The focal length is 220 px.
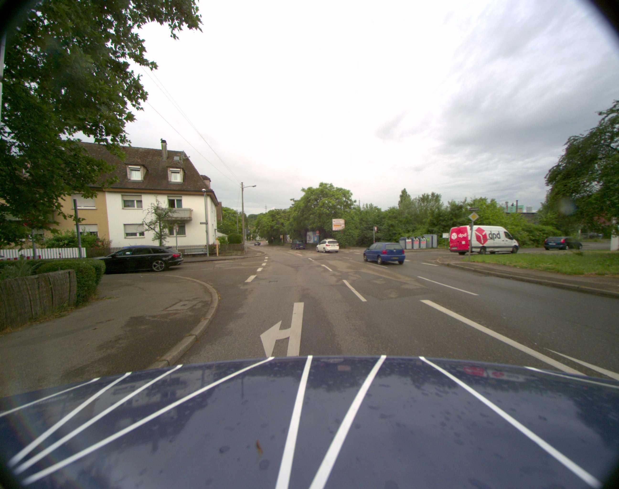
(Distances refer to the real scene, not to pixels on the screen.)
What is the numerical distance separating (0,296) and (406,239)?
30928mm

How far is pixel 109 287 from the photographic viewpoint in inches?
319

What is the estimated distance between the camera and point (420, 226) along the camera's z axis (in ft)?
126

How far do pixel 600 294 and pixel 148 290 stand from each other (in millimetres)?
13688

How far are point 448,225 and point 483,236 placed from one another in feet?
50.3

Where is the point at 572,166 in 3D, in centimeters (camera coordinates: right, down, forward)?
(1336, -412, 1108)

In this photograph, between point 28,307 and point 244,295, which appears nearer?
point 28,307

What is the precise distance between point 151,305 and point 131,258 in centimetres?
834

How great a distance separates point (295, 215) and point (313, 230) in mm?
9261

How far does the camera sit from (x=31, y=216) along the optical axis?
569 centimetres

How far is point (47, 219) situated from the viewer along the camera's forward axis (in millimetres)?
5452

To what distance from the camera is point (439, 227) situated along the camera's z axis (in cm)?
3307

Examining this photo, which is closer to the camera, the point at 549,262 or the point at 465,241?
the point at 549,262

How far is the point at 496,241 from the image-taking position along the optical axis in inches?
749

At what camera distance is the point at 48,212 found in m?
5.26

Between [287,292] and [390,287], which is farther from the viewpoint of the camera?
[390,287]

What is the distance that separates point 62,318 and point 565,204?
20466 mm

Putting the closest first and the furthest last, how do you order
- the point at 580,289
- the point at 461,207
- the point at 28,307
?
1. the point at 28,307
2. the point at 580,289
3. the point at 461,207

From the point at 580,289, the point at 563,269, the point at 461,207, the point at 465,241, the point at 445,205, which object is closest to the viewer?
the point at 580,289

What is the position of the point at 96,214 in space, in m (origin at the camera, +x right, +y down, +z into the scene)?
(-20.19, -3.08, 20.46)

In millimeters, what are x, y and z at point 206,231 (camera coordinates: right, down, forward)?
(-9524, -1414, 19798)

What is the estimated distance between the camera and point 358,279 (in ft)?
30.7

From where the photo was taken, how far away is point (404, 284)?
833cm
